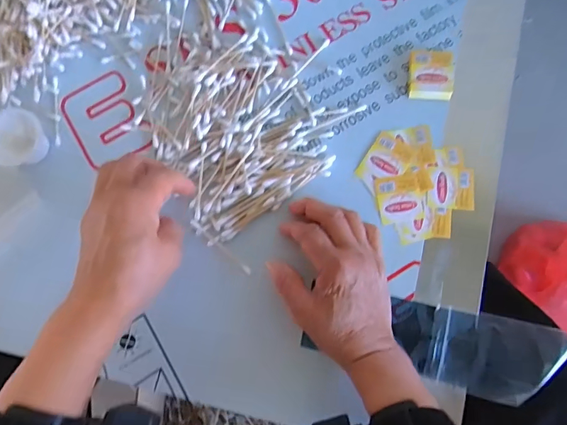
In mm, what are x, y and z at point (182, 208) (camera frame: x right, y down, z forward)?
(-92, -4, 390)

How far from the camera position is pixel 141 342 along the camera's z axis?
1.231 ft

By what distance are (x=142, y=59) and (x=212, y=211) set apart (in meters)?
0.175

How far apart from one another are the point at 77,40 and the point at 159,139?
13.6cm

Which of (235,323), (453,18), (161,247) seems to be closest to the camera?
(161,247)

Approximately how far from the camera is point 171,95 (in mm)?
418

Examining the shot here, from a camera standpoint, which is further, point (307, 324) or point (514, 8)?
point (514, 8)

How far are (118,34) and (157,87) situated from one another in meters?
0.070

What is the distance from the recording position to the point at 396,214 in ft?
1.256

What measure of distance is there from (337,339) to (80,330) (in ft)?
0.580

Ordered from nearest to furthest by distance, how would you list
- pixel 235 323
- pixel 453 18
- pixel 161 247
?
pixel 161 247, pixel 235 323, pixel 453 18

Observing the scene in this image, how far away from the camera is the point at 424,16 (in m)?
0.420

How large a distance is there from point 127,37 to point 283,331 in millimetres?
325

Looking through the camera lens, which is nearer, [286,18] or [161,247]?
[161,247]

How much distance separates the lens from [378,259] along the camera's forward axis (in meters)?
0.354

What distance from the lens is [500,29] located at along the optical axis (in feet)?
1.409

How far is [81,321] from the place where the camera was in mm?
281

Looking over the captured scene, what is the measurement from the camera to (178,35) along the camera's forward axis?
42.7 cm

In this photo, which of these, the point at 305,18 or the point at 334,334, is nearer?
the point at 334,334

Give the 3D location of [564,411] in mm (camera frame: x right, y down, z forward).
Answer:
(215, 152, 312)

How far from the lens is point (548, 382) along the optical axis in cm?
32.3

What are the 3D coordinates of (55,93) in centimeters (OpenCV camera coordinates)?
(-22.5, -11.8, 42.6)

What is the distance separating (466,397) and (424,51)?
0.317 meters
